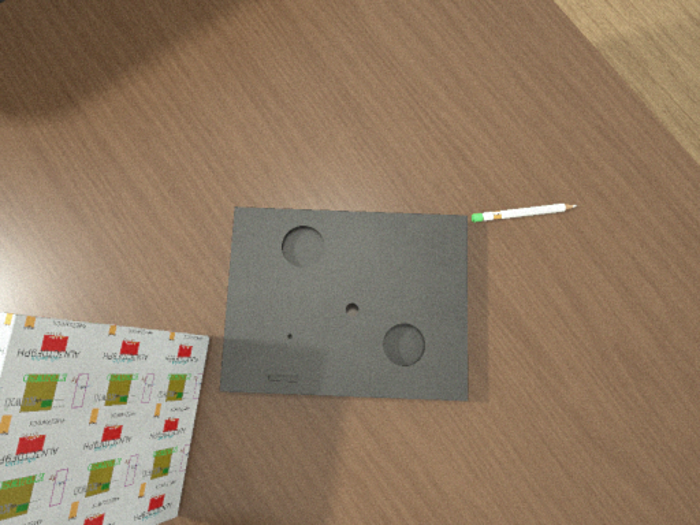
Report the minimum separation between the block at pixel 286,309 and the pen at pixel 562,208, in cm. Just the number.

1

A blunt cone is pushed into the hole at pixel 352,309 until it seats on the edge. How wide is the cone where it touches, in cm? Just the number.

1

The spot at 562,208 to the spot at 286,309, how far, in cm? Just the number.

27

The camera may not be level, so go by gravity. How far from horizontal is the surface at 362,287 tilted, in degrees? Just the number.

0

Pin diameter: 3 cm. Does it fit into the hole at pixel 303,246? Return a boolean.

True

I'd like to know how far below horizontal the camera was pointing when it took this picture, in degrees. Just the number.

80

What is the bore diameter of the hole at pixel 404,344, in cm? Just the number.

4

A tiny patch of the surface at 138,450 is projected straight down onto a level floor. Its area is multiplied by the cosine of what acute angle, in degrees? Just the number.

69

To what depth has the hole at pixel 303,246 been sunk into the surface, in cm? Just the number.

1

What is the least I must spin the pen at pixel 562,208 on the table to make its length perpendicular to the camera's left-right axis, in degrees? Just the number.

82

